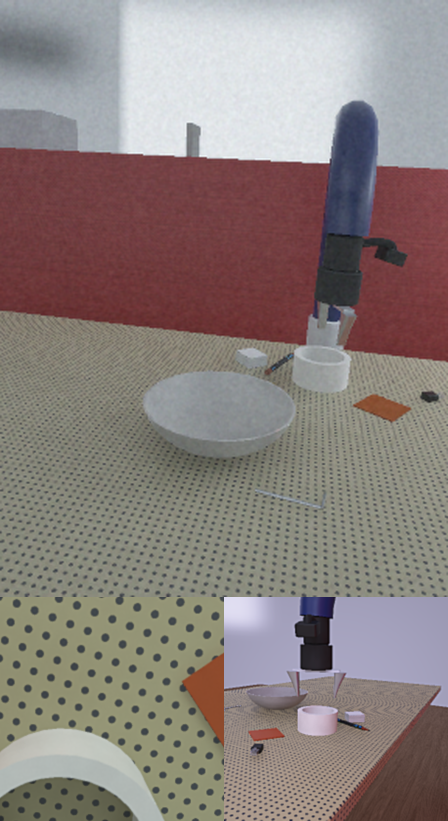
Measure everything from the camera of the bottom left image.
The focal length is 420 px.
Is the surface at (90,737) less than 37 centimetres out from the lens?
yes
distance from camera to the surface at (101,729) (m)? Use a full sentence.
The z-distance from the camera to the surface at (101,729) is 0.215 metres.
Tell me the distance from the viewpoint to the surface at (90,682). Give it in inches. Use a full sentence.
The surface at (90,682) lies at roughly 8.3 inches from the camera.
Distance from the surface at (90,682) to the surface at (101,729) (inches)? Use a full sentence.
The surface at (101,729) and the surface at (90,682) are 1.0 inches apart.
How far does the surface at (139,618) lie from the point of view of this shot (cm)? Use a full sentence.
From the lens, the surface at (139,618) is about 20.8 centimetres away.
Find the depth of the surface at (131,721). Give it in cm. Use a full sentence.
Along the camera's viewing axis, the surface at (131,721) is 21.6 centimetres out.
